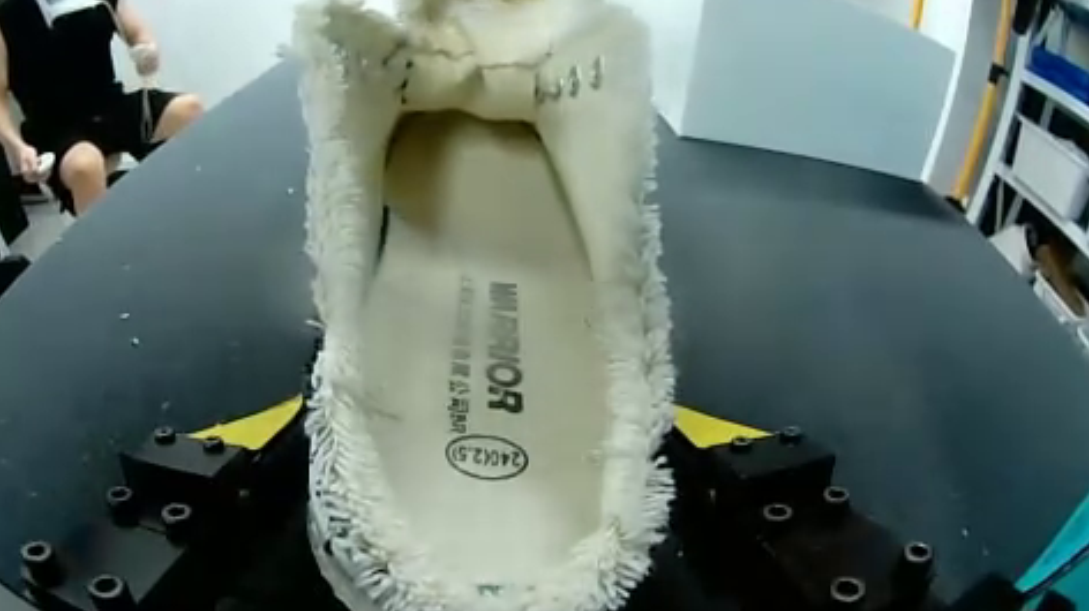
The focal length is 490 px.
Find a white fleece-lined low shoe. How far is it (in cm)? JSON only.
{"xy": [492, 381], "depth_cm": 11.4}
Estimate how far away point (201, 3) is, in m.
1.378
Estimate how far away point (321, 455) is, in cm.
7.5
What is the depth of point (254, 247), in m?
0.195
